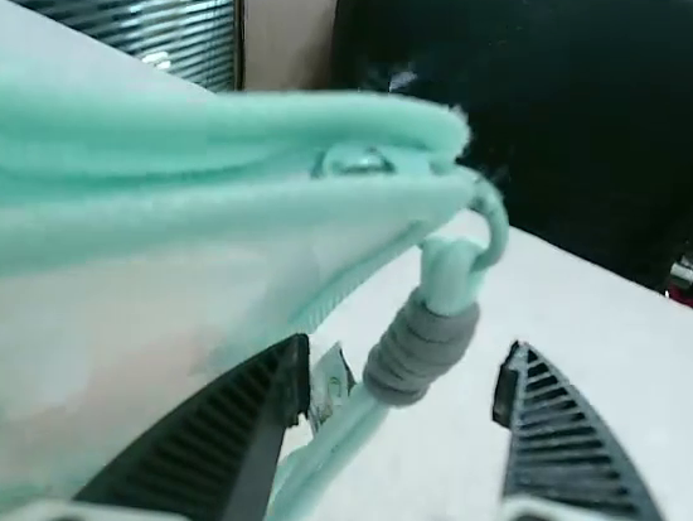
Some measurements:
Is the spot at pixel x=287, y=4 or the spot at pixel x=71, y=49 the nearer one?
The spot at pixel x=71, y=49
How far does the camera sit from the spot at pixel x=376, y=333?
13.2 in
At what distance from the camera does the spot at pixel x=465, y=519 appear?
10.1 in
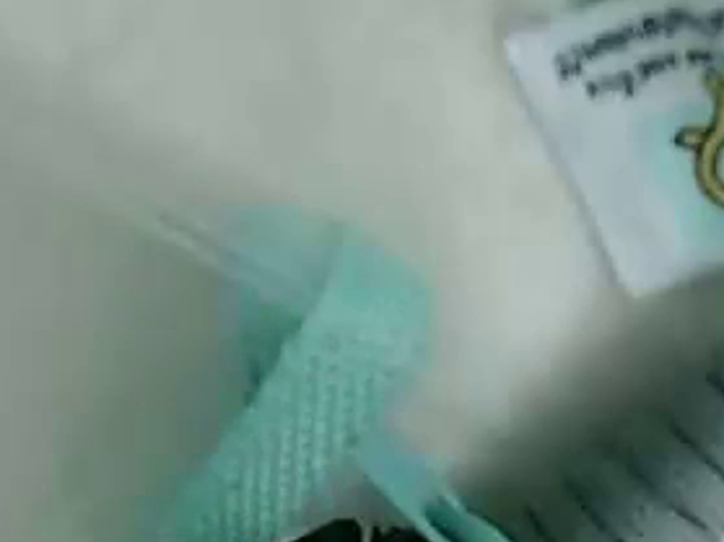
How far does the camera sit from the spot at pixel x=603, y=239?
5.3 in
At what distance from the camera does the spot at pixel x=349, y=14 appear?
5.1 in
